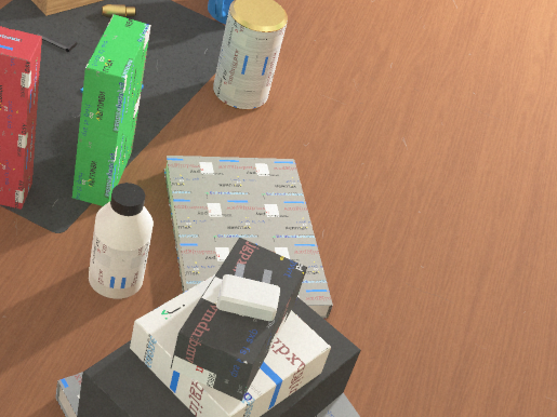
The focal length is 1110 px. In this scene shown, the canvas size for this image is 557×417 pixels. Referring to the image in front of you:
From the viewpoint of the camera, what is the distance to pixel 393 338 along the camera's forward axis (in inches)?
43.81

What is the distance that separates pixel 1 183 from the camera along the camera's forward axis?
1.111 m

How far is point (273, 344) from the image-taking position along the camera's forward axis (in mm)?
910

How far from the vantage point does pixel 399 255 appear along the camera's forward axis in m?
1.197

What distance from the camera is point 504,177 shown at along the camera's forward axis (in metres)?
1.325

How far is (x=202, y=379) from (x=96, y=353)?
0.646 feet

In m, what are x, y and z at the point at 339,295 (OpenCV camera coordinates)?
(0.062, 0.089, 1.139)

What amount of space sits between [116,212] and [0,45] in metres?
0.179

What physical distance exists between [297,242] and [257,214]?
0.053 meters

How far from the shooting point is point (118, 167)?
3.791ft

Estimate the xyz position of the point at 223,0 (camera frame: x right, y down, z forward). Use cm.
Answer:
(-6.7, -25.2, 136.0)

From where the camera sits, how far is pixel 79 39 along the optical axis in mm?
1343

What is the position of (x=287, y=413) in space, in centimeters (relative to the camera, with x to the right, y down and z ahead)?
(0.7, 16.9, 91.8)

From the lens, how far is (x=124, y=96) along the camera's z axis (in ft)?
3.500

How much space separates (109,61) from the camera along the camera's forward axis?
3.454 feet
